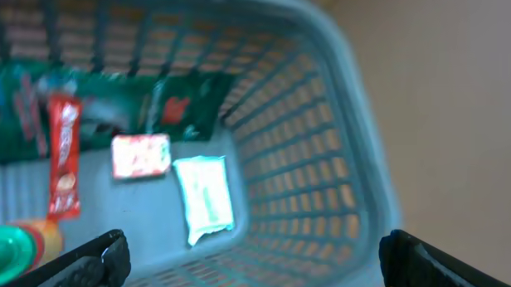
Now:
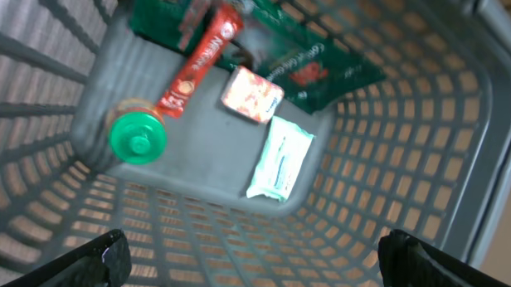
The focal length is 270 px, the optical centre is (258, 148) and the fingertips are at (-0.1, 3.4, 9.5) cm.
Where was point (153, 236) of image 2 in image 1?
out of view
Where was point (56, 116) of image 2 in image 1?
out of view
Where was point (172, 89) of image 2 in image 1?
[54, 192]
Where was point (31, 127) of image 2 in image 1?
out of view
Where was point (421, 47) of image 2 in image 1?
[231, 39]
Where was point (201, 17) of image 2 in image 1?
[37, 116]
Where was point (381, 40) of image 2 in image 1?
[199, 51]
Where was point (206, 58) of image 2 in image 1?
[67, 147]
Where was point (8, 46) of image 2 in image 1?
out of view
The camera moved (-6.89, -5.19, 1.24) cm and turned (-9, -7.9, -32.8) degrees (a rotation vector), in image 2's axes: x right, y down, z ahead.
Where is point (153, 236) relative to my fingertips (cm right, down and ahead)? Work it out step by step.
Same point in image 1: out of view, so can't triangulate
Depth by eye ≈ 23.7 cm
Right of the camera ≈ -9.4 cm
Down from the camera ≈ 7.8 cm
From the fingertips = (right, down, depth) - fingertips = (-9.4, 7.8, 23.7) - (-0.1, 3.4, 9.5) = (-9.3, 4.4, 14.2) cm
Between the fingers? no
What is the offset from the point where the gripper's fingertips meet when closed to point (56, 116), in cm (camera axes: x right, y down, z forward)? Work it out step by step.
Same point in image 1: out of view, so can't triangulate
Depth by eye ≈ 24.5 cm
Right of the camera ≈ -18.6 cm
Down from the camera ≈ -3.0 cm
From the fingertips = (right, down, depth) - fingertips = (-18.6, -3.0, 24.5) - (-0.1, 3.4, 9.5) = (-18.5, -6.4, 15.0) cm
Between the fingers? no
